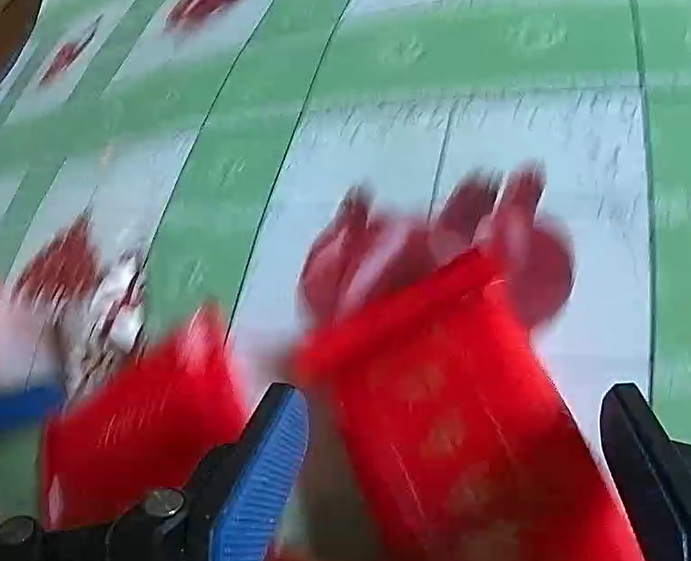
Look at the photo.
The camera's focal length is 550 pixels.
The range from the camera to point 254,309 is 0.189 meters.
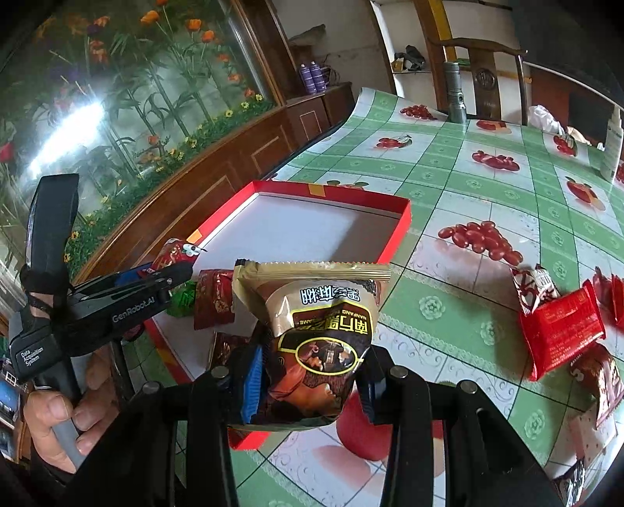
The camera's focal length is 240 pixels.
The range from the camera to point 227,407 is 0.065 meters.
